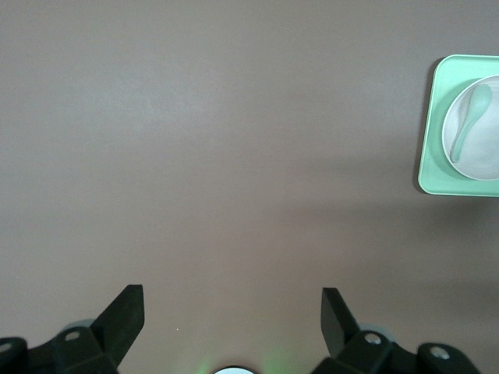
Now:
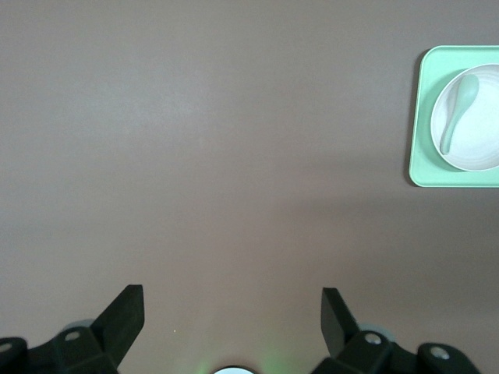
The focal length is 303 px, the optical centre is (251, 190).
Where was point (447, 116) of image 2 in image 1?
[458, 125]
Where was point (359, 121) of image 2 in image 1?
[371, 127]
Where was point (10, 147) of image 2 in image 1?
[20, 139]
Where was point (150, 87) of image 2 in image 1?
[163, 84]
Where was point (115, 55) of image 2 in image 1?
[129, 51]
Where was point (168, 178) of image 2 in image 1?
[178, 176]
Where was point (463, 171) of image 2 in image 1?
[472, 179]
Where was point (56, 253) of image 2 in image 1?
[61, 247]
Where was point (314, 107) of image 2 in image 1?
[327, 111]
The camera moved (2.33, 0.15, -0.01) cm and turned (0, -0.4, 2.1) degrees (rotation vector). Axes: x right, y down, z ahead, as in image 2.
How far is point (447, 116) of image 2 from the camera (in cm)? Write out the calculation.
Same point in image 1: (458, 125)
Lens distortion: small
Corrected for the turn = (458, 125) rotated by (0, 0.4, -2.1) degrees = (459, 117)
Shift in x = 459 - 447 = 12 px
Pixels from centre = 459 - 251 = 208 px
Depth = (focal length * move right - pixels from centre * move ahead) / shift = (303 * 2.33 - 208 * (-0.01)) / 12 = (705.99 - (-2.08)) / 12 = 708.07 / 12 = 59.0 cm
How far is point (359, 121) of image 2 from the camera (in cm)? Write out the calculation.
Same point in image 1: (371, 127)
Lens distortion: small
Corrected for the turn = (371, 127) rotated by (0, 0.4, -2.1) degrees = (371, 122)
Shift in x = 371 - 359 = 12 px
Pixels from centre = 371 - 251 = 120 px
Depth = (focal length * move right - pixels from centre * move ahead) / shift = (303 * 2.33 - 120 * (-0.01)) / 12 = (705.99 - (-1.2)) / 12 = 707.19 / 12 = 58.9 cm
